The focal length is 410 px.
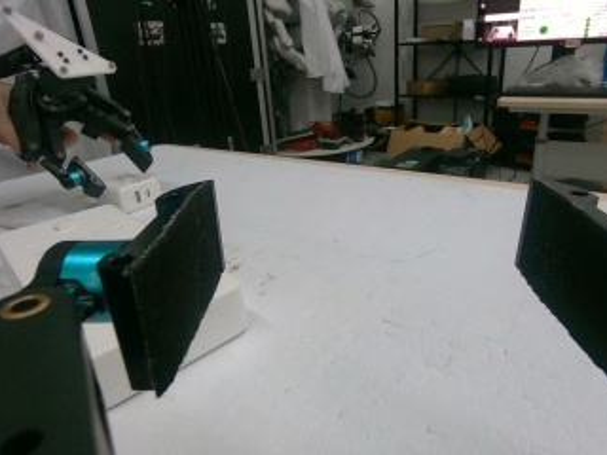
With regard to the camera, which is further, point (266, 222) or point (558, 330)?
point (266, 222)

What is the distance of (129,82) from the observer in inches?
75.58

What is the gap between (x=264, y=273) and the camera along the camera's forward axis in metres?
0.300

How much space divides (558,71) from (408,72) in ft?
6.655

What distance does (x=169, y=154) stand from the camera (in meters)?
0.701

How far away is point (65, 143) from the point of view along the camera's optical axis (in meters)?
0.431

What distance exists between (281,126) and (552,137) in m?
1.890

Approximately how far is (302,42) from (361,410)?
302.0 cm

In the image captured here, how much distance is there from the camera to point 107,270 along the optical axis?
7.2 cm

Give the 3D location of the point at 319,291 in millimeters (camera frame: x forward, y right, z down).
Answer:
(272, 11, 42)

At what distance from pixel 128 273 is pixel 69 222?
1.029ft

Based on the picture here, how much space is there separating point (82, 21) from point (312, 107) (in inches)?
72.13

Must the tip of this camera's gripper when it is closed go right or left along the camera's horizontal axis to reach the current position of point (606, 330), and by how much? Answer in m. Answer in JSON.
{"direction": "right", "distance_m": 0.041}

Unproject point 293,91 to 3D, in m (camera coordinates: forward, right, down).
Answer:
(3.275, -0.075, -1.073)

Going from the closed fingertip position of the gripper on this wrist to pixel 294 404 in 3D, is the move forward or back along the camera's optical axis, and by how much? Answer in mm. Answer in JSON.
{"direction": "forward", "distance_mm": 76}

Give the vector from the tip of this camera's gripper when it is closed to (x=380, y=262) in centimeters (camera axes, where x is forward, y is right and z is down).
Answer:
(18.8, 3.9, 1.9)

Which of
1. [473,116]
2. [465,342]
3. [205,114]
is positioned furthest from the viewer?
[473,116]

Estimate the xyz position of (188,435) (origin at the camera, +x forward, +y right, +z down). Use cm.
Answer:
(17.8, -4.8, 8.8)

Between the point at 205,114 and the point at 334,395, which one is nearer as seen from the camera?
the point at 334,395

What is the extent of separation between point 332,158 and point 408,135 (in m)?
0.812

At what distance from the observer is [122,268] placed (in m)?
0.072

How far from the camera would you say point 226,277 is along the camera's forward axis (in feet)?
0.778

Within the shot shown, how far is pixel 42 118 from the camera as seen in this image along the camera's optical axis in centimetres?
41.6

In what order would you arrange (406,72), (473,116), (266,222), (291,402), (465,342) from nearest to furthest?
(291,402) < (465,342) < (266,222) < (473,116) < (406,72)

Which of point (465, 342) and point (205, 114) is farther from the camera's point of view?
point (205, 114)

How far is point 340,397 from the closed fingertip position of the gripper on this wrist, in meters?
0.105

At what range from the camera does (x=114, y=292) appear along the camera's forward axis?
2.87 inches
